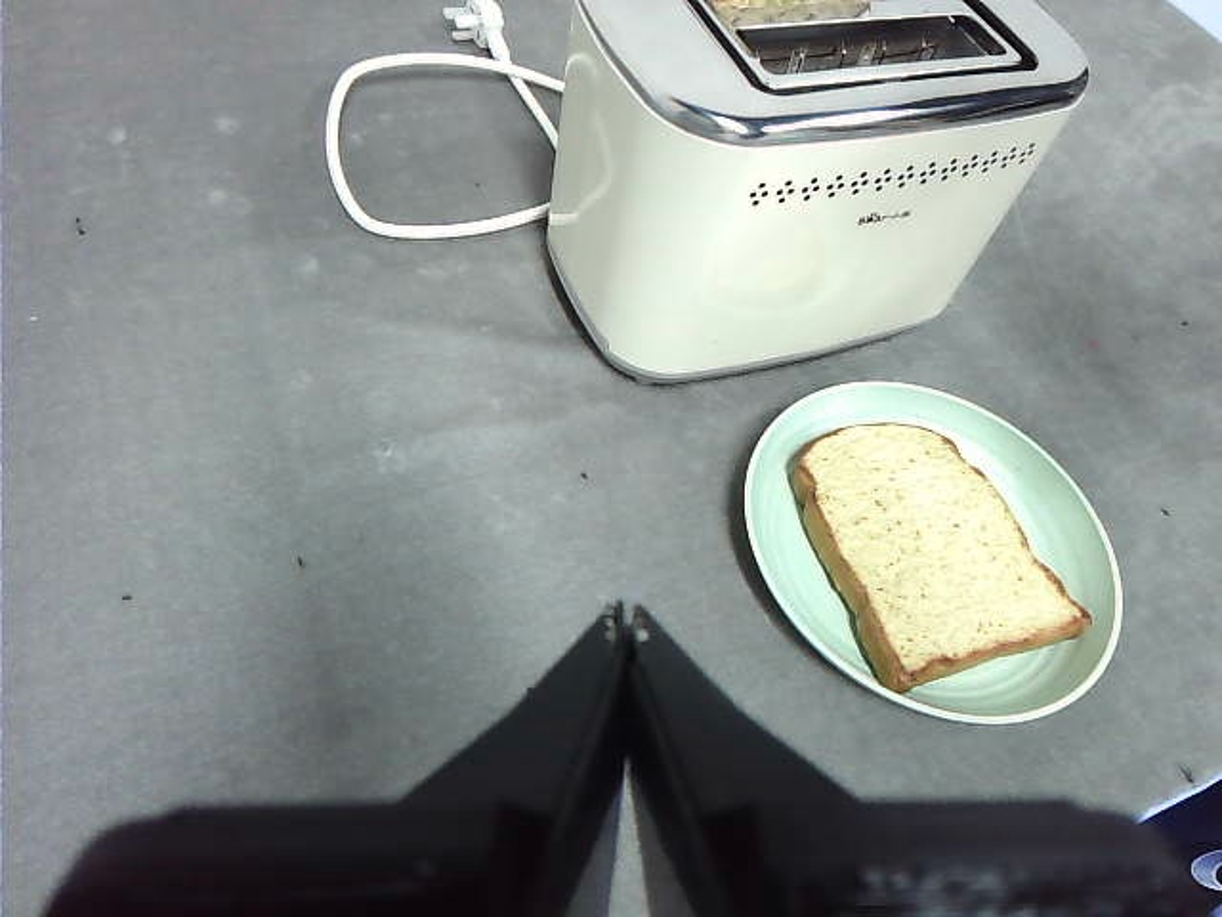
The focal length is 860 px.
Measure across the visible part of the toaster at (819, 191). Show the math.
Actual span ≈ 25.3 cm
Edges: (552, 191), (1020, 191)
Apparent span = 1020 - 552 = 468 px
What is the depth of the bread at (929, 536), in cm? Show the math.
Actual span ≈ 13.7 cm
Edges: (876, 425), (988, 658)
Apparent span = √((988 - 876)² + (658 - 425)²) = 259 px
Depth = focal length × actual span / apparent span = 860 × 13.7 / 259 = 45.5 cm
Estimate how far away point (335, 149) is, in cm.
56.3
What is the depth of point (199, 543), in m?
0.41
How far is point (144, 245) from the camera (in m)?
0.51
